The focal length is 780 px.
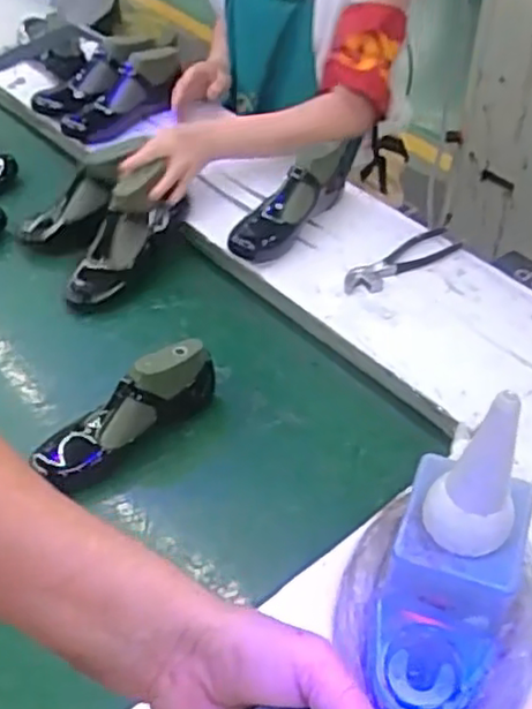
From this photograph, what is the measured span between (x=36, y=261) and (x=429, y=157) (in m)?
1.601

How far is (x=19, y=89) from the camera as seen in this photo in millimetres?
1512

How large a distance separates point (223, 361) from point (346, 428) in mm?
194

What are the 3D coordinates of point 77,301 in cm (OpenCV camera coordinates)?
(-25.8, -7.1, 108.8)

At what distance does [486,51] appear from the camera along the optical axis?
1805 millimetres

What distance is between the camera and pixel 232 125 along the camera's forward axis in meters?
1.216

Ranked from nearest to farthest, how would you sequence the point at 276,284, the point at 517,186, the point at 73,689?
the point at 73,689, the point at 276,284, the point at 517,186

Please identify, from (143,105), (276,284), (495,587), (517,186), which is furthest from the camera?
(517,186)

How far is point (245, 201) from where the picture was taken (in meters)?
1.219

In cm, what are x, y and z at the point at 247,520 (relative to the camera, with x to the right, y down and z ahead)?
(-2.0, 18.1, 83.3)

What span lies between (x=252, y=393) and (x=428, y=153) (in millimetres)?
1709

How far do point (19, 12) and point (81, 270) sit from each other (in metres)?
0.928

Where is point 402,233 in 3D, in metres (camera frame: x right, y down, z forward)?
(0.191, -0.168, 1.109)

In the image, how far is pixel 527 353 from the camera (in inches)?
36.87

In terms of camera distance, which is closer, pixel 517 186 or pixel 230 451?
pixel 230 451

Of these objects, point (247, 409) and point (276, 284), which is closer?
point (247, 409)

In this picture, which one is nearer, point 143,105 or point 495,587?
point 495,587

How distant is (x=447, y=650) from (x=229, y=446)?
1.233 feet

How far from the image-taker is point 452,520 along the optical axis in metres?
0.583

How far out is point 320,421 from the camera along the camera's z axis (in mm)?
919

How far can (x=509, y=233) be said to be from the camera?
1966 millimetres

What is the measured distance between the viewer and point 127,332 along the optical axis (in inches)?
41.92

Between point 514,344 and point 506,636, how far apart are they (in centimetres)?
40.0
